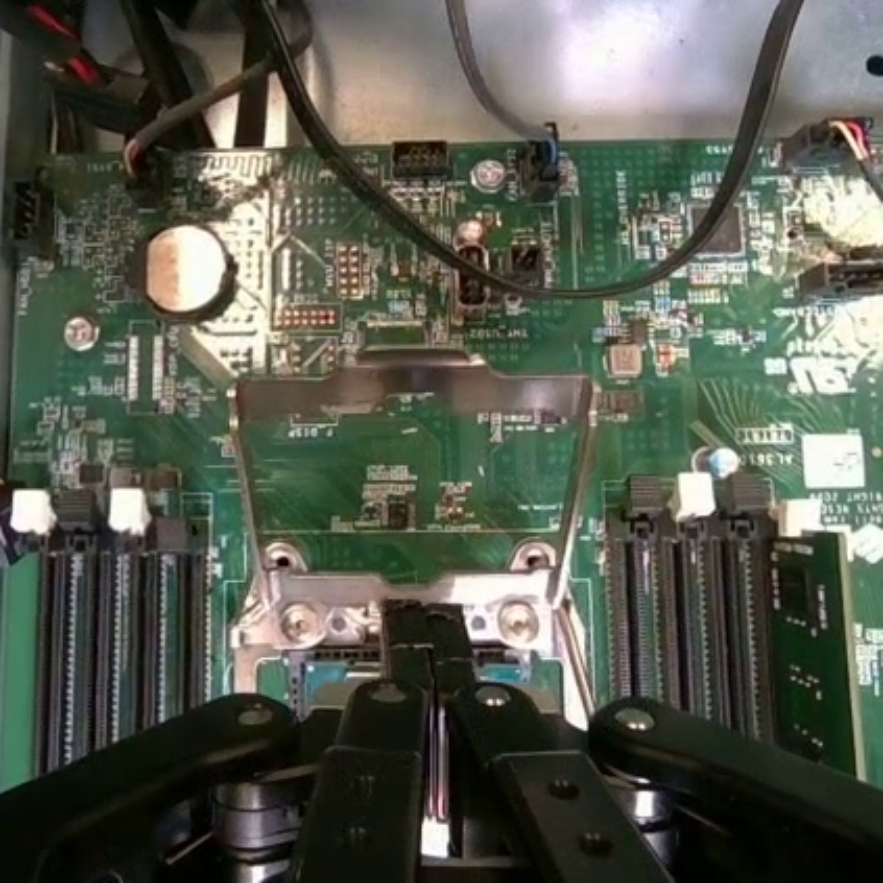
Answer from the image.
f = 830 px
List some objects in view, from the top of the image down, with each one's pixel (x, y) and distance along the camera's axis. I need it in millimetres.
- black memory slot: [712, 552]; 173 mm
- black memory slot: [750, 552]; 171 mm
- black memory slot: [643, 566]; 174 mm
- black memory slot: [147, 568]; 177 mm
- black memory slot: [193, 568]; 178 mm
- black memory slot: [687, 581]; 173 mm
- black memory slot: [618, 595]; 175 mm
- metal cpu socket bracket: [289, 608]; 173 mm
- black memory slot: [51, 618]; 178 mm
- black memory slot: [671, 629]; 173 mm
- black memory slot: [80, 652]; 177 mm
- black memory slot: [107, 656]; 176 mm

